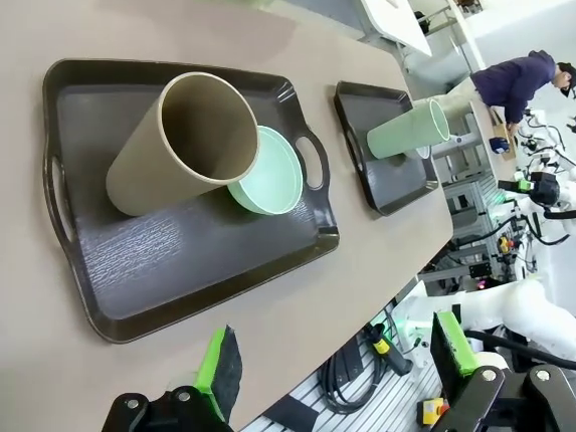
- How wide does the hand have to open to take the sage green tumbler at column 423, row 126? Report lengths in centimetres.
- I'd put it at 7.3 centimetres.
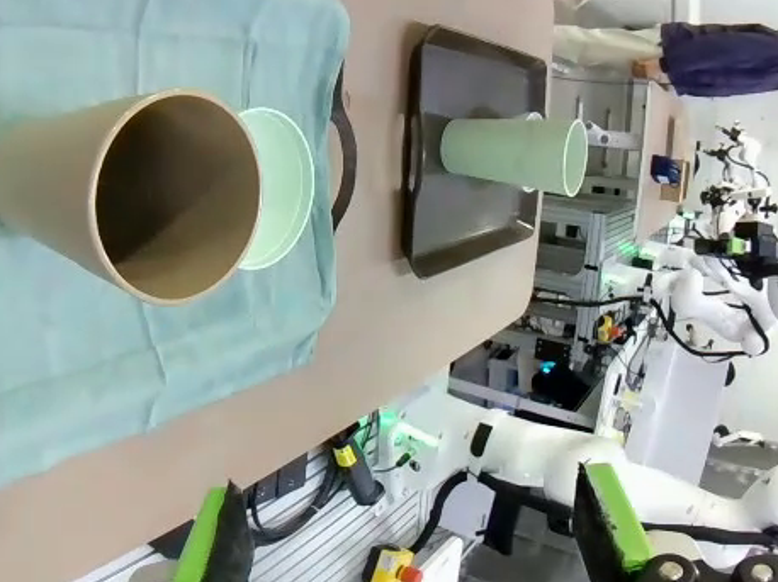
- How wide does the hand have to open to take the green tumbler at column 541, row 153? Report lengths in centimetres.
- I'd put it at 7.6 centimetres.
